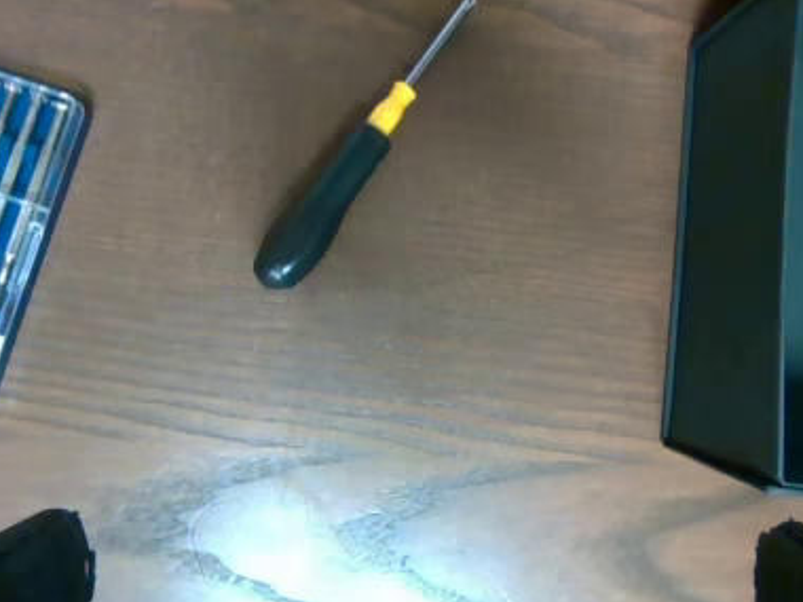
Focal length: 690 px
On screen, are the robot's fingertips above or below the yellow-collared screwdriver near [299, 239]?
In the image, the robot's fingertips are below the yellow-collared screwdriver near [299, 239].

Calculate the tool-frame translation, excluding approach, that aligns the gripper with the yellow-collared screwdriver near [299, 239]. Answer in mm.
Go 50 mm to the left and 21 mm down.

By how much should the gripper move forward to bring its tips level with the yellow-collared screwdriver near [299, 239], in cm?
Approx. 18.4 cm.

